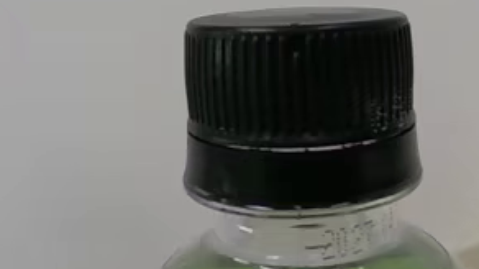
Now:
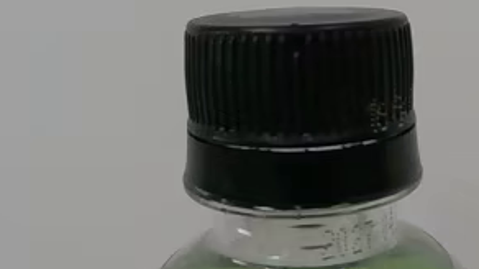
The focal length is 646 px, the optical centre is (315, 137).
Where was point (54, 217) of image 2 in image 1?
[146, 87]
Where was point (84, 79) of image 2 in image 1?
[155, 6]
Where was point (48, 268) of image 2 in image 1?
[144, 117]
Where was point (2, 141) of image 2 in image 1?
[110, 48]
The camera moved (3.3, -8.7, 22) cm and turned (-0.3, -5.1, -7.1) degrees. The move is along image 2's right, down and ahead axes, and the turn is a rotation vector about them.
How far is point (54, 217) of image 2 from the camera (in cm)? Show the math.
In image 1: (146, 87)
Lens distortion: small
With the camera's turn undone = (146, 87) rotated by (0.3, 5.1, 7.1) degrees = (213, 68)
Shift in x = 213 - 54 = 159 px
Pixels from centre = 213 - 315 = -102 px
Depth = (focal length * move right - pixels from centre * move ahead) / shift = (646 * 3.3 - (-102) * 22) / 159 = (2131.8 - (-2244)) / 159 = 4375.8 / 159 = 27.5 cm
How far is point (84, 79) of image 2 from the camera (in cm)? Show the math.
In image 1: (155, 6)
Lens distortion: small
With the camera's turn undone = (155, 6) rotated by (0.3, 5.1, 7.1) degrees = (232, -10)
Shift in x = 232 - 84 = 148 px
Pixels from centre = 232 - 315 = -83 px
Depth = (focal length * move right - pixels from centre * move ahead) / shift = (646 * 3.3 - (-83) * 22) / 148 = (2131.8 - (-1826)) / 148 = 3957.8 / 148 = 26.7 cm
